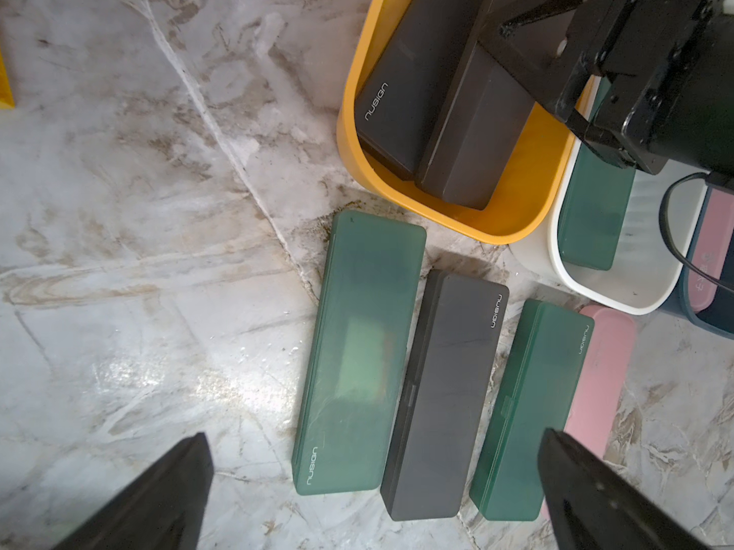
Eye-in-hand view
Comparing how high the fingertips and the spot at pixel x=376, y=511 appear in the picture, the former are higher.
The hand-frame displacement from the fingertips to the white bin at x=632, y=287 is 9.4 inches to the right, 3.1 inches down and 8.3 inches forward.
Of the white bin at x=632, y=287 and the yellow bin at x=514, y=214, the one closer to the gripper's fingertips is the yellow bin.
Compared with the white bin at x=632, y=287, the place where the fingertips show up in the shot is lower.
